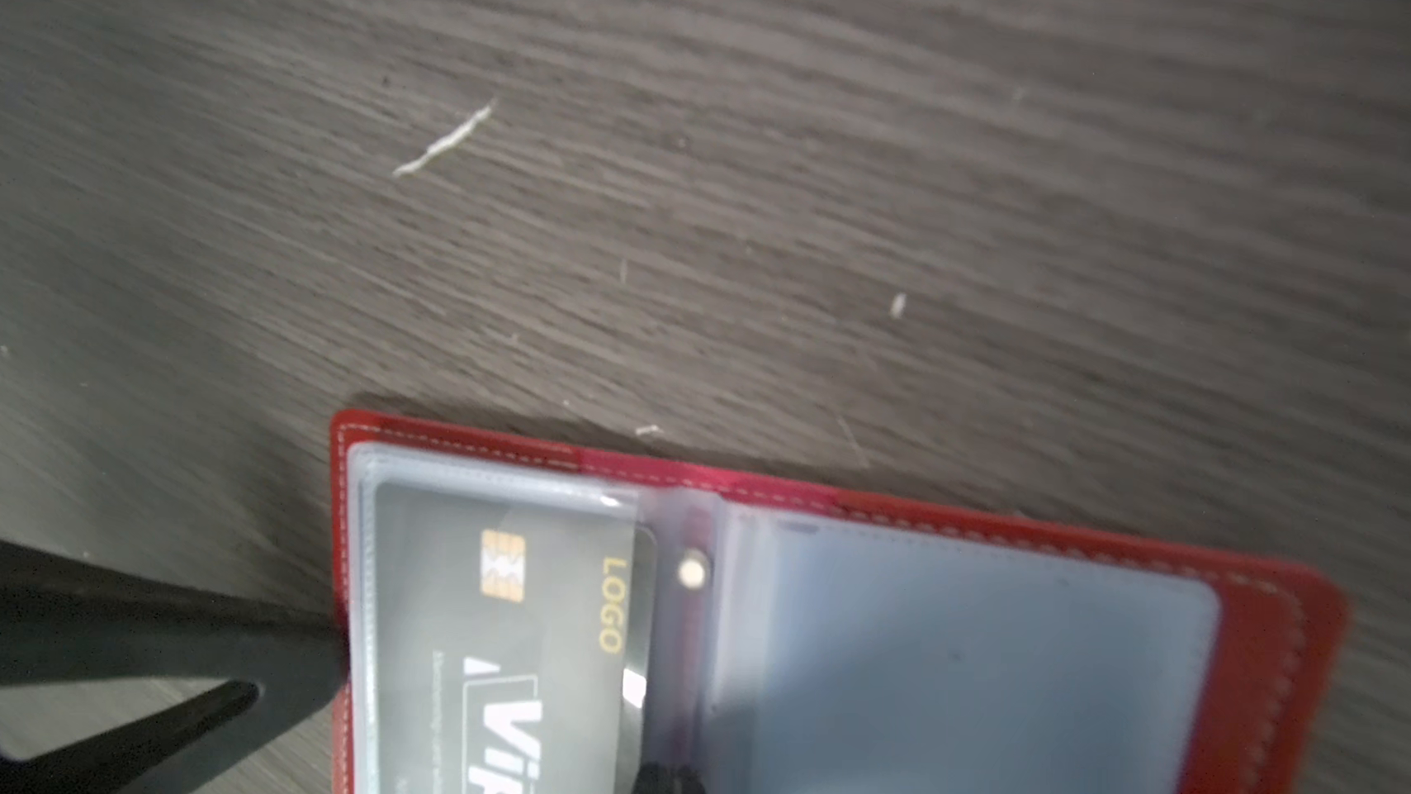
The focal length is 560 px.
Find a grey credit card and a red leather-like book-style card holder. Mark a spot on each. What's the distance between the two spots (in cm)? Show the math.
Grey credit card: pixel (514, 590), depth ~ 9.6 cm
Red leather-like book-style card holder: pixel (987, 717), depth ~ 7.8 cm
Gap across the image ~ 7.3 cm
Depth gap = 9.6 - 7.8 = 1.8 cm
Total distance = sqrt(gap across the image**2 + depth gap**2) = sqrt(7.3**2 + 1.8**2) = 7.5 cm
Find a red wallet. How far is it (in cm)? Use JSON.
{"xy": [1280, 607], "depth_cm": 6.8}
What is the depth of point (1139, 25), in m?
0.065
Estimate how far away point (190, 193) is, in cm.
11.9
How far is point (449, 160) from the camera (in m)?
0.097
